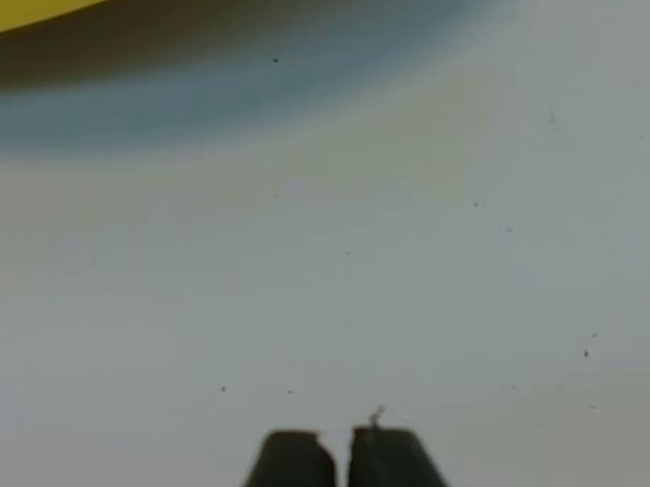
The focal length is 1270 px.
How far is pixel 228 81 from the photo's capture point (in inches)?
15.63

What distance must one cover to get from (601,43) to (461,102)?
52 mm

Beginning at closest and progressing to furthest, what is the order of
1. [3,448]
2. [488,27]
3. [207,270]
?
[3,448] → [207,270] → [488,27]

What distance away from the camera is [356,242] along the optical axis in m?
0.340

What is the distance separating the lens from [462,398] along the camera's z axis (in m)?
0.299

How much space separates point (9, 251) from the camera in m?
0.347

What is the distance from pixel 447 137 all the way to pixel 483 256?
5.0cm

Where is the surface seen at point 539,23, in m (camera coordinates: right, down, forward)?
(0.068, -0.071, 0.406)

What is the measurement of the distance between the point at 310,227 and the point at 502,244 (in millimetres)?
52

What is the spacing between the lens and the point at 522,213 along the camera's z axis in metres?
0.343

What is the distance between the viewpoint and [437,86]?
0.387 meters

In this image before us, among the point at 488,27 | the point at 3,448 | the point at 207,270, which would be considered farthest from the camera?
the point at 488,27

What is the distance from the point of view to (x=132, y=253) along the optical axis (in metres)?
0.343

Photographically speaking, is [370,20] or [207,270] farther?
[370,20]

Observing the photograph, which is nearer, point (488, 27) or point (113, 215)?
point (113, 215)

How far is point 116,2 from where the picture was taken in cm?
43.3

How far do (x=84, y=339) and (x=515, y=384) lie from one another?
10.8 centimetres

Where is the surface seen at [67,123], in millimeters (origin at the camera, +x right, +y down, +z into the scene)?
(-78, -37, 386)

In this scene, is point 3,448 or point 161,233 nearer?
point 3,448

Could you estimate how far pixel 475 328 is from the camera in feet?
1.033

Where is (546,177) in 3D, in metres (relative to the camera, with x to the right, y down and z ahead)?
(0.061, -0.018, 0.354)

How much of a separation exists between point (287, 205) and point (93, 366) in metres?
0.073
